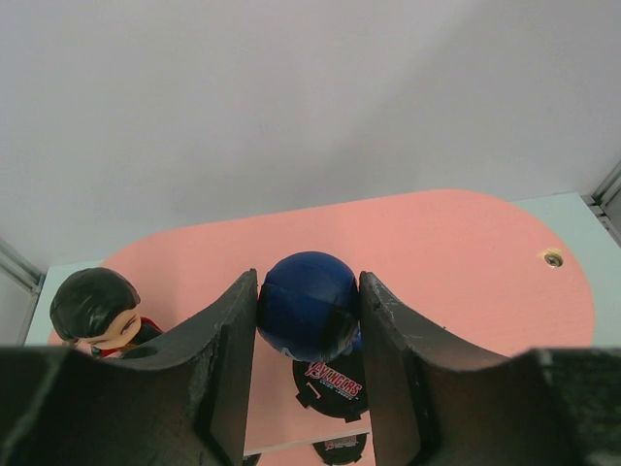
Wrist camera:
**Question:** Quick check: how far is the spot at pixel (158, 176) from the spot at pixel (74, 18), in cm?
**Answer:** Estimated: 23.9cm.

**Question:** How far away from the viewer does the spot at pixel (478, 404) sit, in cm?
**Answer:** Approximately 4.8cm.

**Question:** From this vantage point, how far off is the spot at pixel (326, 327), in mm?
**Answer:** Its depth is about 134mm.

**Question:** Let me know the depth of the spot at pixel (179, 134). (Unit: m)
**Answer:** 0.547m, roughly.

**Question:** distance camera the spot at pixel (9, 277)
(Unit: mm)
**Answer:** Looks like 701mm.

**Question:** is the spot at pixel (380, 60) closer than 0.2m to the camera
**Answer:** No

